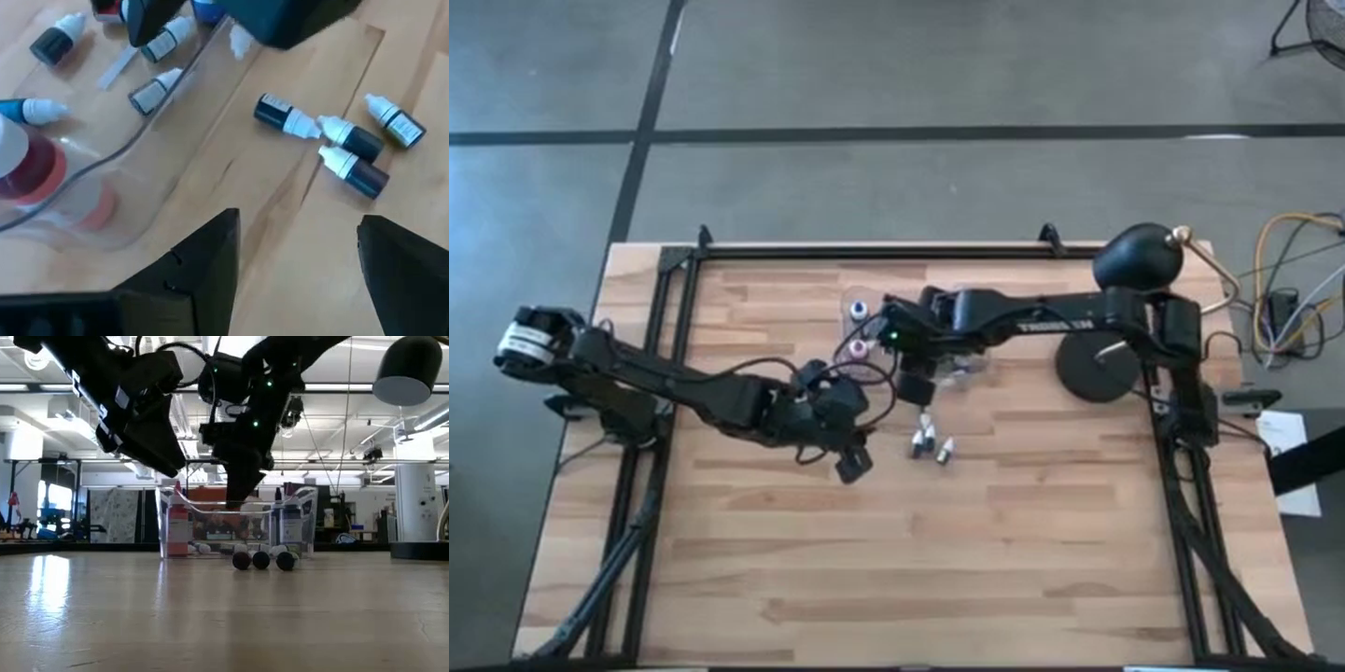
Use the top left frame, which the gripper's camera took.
- the box at 158,130 distance to camera: 25.4 centimetres
- the spot at 62,23 distance to camera: 28.0 centimetres
- the spot at 138,267 distance to camera: 21.8 centimetres
- the spot at 291,82 distance to camera: 25.8 centimetres
